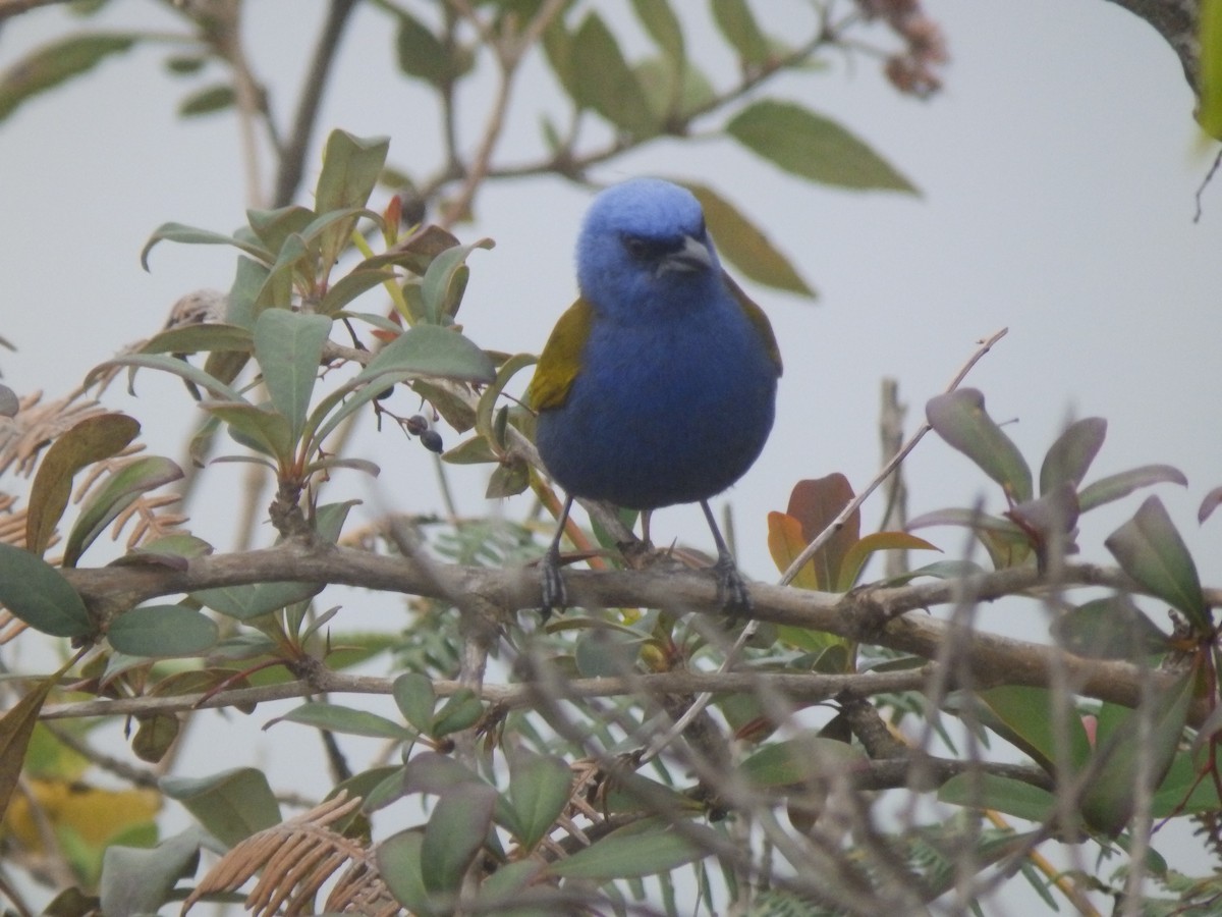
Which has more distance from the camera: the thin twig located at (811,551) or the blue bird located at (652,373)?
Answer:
the blue bird
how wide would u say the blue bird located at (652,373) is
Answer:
6.8 cm
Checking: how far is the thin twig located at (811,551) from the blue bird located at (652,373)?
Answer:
14.3 cm
